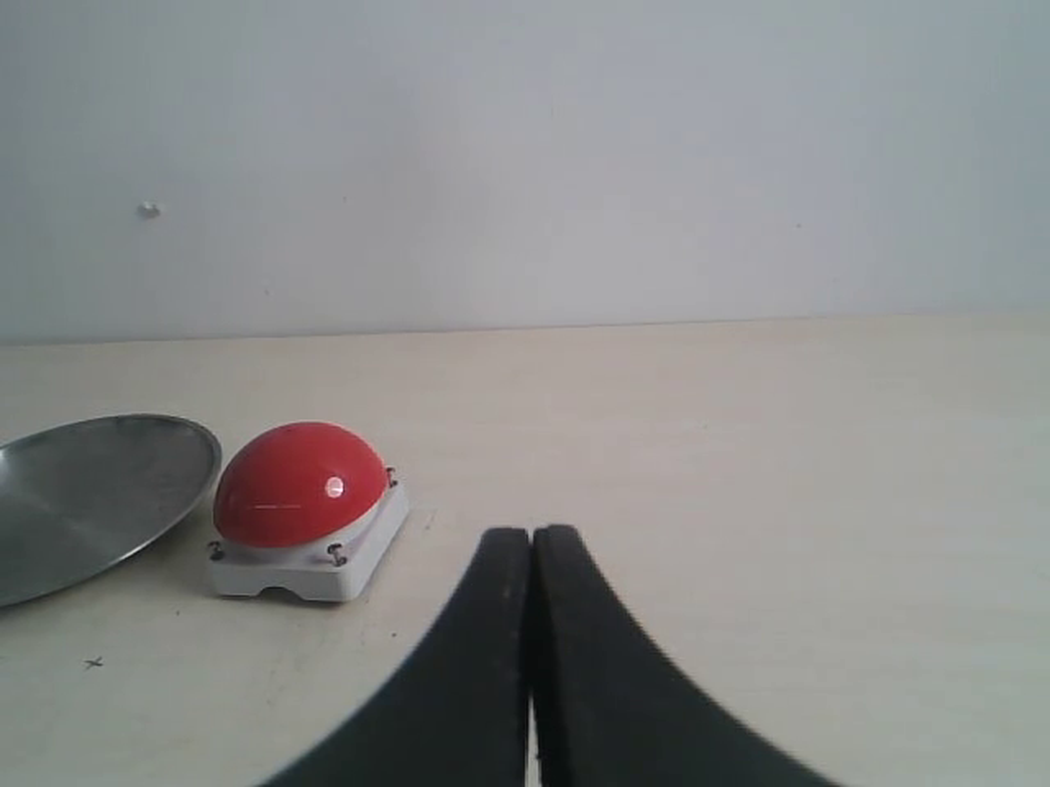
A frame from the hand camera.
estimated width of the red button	10.2 centimetres
